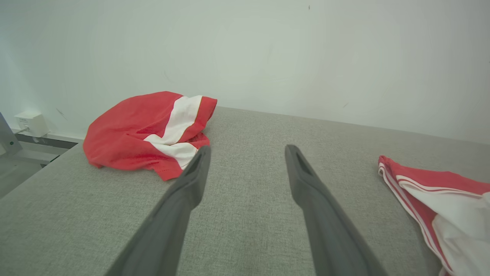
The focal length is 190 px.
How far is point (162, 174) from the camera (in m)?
0.23
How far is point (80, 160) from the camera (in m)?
0.26
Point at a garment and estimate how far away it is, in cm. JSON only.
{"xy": [145, 135], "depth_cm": 24.8}
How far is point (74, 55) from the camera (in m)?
0.57
